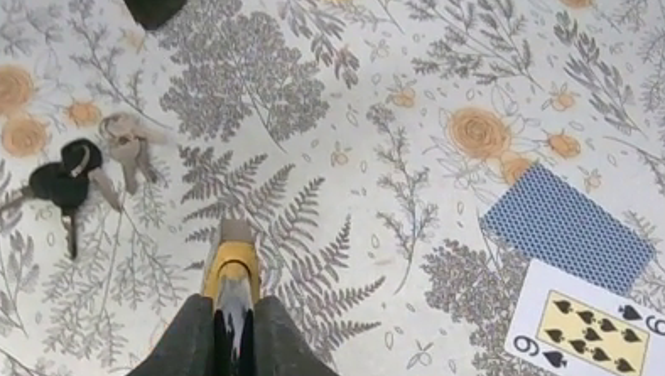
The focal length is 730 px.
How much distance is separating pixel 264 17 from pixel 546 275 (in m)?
0.249

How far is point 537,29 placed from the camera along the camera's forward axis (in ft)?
1.782

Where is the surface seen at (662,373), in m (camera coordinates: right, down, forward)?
(0.177, 0.101, 0.416)

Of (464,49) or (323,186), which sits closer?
(323,186)

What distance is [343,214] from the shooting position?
0.434 metres

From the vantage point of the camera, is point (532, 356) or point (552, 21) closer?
point (532, 356)

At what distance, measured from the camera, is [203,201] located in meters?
0.422

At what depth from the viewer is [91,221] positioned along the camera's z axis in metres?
0.403

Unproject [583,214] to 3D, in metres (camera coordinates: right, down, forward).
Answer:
(0.149, 0.017, 0.463)

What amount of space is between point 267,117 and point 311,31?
0.081 meters

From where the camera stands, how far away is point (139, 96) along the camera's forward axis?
454 millimetres

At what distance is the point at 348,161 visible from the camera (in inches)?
17.91

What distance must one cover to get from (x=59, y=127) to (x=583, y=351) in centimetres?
32.8

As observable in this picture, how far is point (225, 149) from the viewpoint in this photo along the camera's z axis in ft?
1.458

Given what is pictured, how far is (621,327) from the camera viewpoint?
0.426 metres

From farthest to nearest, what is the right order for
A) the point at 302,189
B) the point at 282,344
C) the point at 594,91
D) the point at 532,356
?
the point at 594,91 → the point at 302,189 → the point at 532,356 → the point at 282,344

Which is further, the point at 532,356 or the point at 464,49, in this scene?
the point at 464,49

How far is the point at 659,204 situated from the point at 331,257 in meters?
0.212

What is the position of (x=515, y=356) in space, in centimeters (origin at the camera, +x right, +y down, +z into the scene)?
(9.7, 9.1, 40.6)

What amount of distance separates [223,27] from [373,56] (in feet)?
0.340

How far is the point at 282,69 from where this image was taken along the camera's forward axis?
48.5 centimetres

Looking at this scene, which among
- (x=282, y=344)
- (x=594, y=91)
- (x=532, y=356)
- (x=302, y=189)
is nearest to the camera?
(x=282, y=344)

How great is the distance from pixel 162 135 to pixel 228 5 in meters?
0.119
